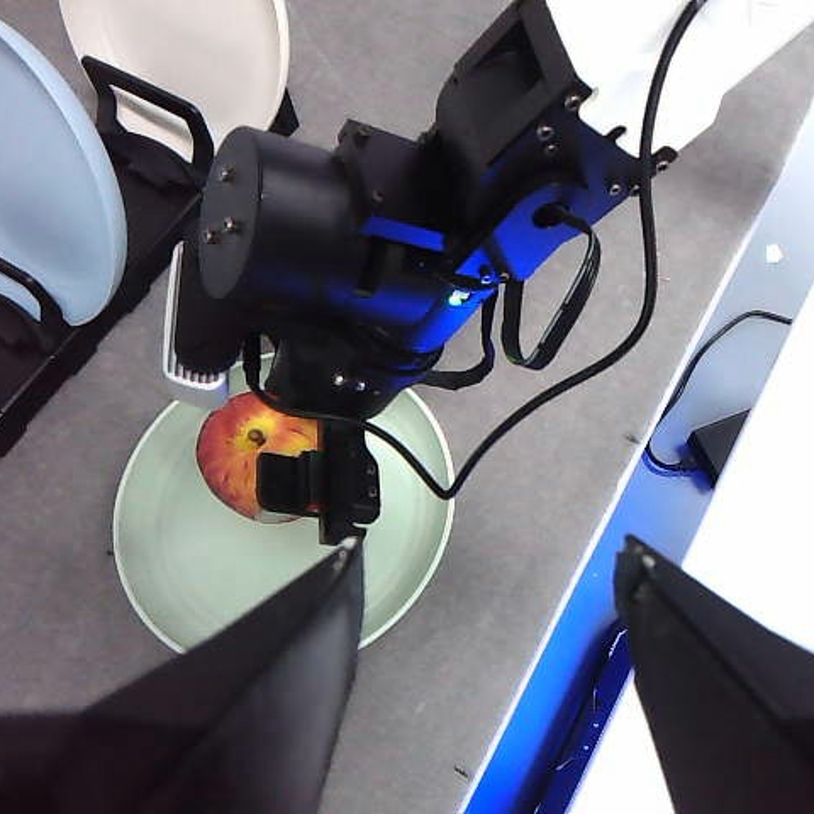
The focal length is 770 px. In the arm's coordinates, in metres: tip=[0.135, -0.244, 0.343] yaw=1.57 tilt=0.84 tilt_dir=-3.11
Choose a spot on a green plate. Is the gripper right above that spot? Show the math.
Green plate: pixel (199, 563)
Going straight down, the gripper lands at: (521, 747)
Error right in the picture: about -0.192 m
Error up in the picture: about 0.103 m
Picture right, in the arm's axes = (cos(yaw), sin(yaw)) = (cos(1.57), sin(1.57)) = (0.001, 1.000)
Picture up, in the arm's axes = (-sin(yaw), cos(yaw)) = (-1.000, 0.001)
Move = error right * picture right + error up * picture up = -0.192 * (0.001, 1.000) + 0.103 * (-1.000, 0.001) = (-0.103, -0.192) m
Goal = tip + move = (0.135, -0.244) + (-0.103, -0.192) = (0.032, -0.436) m
Length of the move = sqrt((-0.103)^2 + (-0.192)^2) = 0.218 m
Lined up (within 0.02 m)? 0.218 >= 0.02, so no
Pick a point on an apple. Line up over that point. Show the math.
Apple: pixel (245, 431)
Going straight down, the gripper lands at: (521, 747)
Error right in the picture: about -0.144 m
Error up in the picture: about 0.151 m
Picture right, in the arm's axes = (cos(yaw), sin(yaw)) = (cos(1.57), sin(1.57)) = (0.001, 1.000)
Picture up, in the arm's axes = (-sin(yaw), cos(yaw)) = (-1.000, 0.001)
Move = error right * picture right + error up * picture up = -0.144 * (0.001, 1.000) + 0.151 * (-1.000, 0.001) = (-0.151, -0.144) m
Goal = tip + move = (0.135, -0.244) + (-0.151, -0.144) = (-0.016, -0.388) m
Length of the move = sqrt((-0.151)^2 + (-0.144)^2) = 0.209 m
Already lined up (within 0.02 m)? 0.209 >= 0.02, so no
